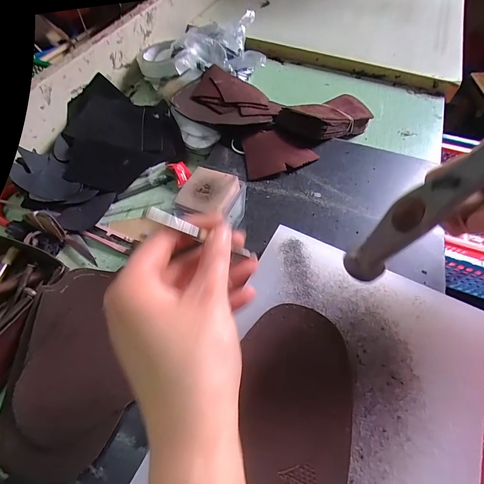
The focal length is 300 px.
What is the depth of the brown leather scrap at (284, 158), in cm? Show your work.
Endpoints: (247, 178), (319, 156)
Real span ≈ 9.8 cm
Span in pixels = √((319 - 247)² + (178 - 156)²) = 75 px
Distance = focal length · real span / span in pixels = 300 · 9.8 / 75 = 39.2 cm
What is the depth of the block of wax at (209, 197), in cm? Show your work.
Endpoints: (176, 195), (245, 211)
Real span ≈ 7.3 cm
Span in pixels = √((245 - 176)² + (211 - 195)²) = 71 px
Distance = focal length · real span / span in pixels = 300 · 7.3 / 71 = 30.8 cm
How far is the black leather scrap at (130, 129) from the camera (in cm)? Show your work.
Endpoints: (62, 135), (181, 135)
Real span ≈ 16.6 cm
Span in pixels = 181 - 62 = 119 px
Distance = focal length · real span / span in pixels = 300 · 16.6 / 119 = 41.8 cm
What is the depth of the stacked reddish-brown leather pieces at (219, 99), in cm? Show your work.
Endpoints: (191, 83), (266, 123)
Real span ≈ 12.9 cm
Span in pixels = √((266 - 191)² + (123 - 83)²) = 85 px
Distance = focal length · real span / span in pixels = 300 · 12.9 / 85 = 45.5 cm
